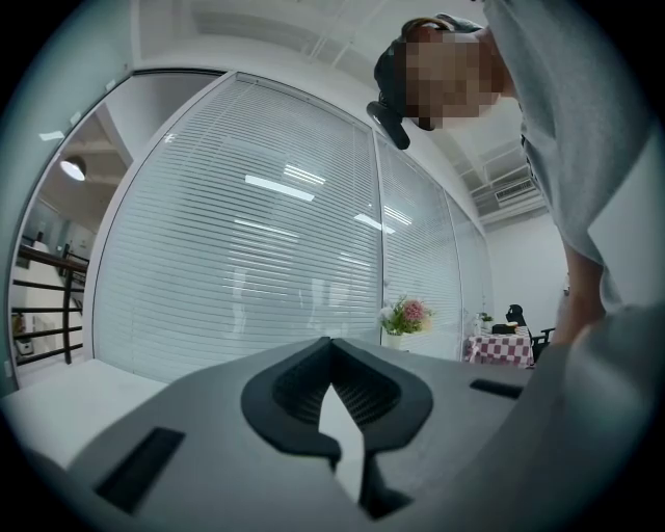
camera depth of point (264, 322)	18.1 inches.
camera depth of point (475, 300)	58.8 inches.
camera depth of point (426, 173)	53.1 inches.
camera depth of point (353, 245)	27.2 inches.
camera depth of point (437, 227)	47.2 inches.
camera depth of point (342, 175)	29.7 inches.
